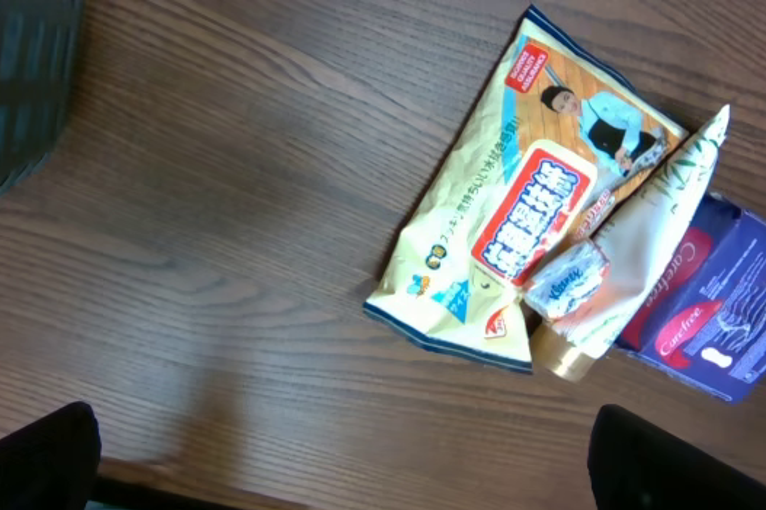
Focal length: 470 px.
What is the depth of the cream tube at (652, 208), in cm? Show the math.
Actual span ≈ 22.4 cm
Edges: (535, 364), (728, 107)
Apparent span = sqrt((728 - 535)^2 + (364 - 107)^2) = 321 px
Depth = focal length * actual span / apparent span = 470 * 22.4 / 321 = 32.8 cm
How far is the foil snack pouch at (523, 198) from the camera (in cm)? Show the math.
Actual span ≈ 23.4 cm
Edges: (425, 347), (609, 68)
Apparent span = sqrt((609 - 425)^2 + (347 - 68)^2) = 334 px
Depth = focal length * actual span / apparent span = 470 * 23.4 / 334 = 32.9 cm
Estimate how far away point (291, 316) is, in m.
0.360
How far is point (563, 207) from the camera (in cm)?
33.5
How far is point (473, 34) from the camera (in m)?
0.309
